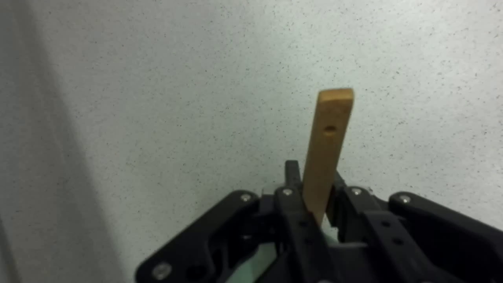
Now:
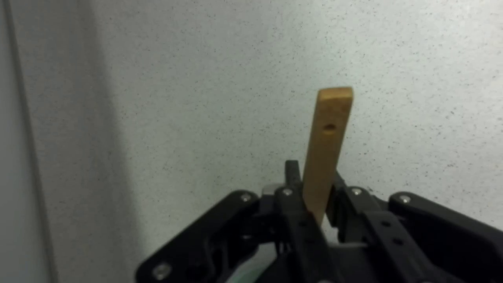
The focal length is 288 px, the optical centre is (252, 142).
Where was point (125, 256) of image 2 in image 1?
[98, 259]
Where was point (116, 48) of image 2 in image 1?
[60, 44]
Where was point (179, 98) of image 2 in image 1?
[134, 89]
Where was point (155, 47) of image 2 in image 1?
[102, 38]
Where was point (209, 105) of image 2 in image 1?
[166, 92]
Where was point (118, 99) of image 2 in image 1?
[69, 98]
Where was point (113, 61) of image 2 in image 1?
[58, 58]
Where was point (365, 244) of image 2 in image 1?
on the gripper
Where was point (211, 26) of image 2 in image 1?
[159, 11]
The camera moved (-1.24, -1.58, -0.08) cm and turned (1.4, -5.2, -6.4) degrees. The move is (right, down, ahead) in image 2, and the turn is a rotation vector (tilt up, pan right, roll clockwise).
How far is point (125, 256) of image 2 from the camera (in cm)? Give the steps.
Same point in image 1: (98, 259)
Lens distortion: small
With the camera's turn undone = (98, 259) rotated by (-1.4, 5.2, 6.4) degrees = (117, 246)
Shift in y = 246 - 256 = -10 px
Pixels from centre = 246 - 142 = 104 px
Depth = (focal length * move down - pixels from centre * move ahead) / shift = (288 * (-1.58) - 104 * (-0.08)) / (-10) = (-455.04 - (-8.32)) / (-10) = -446.72 / (-10) = 44.7 cm
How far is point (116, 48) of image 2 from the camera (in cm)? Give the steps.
Same point in image 1: (60, 44)
Lens distortion: small
With the camera's turn undone = (60, 44) rotated by (-1.4, 5.2, 6.4) degrees = (108, 39)
Shift in y = 39 - 48 = -9 px, too small to triangulate
Depth by eye ≈ 45.1 cm
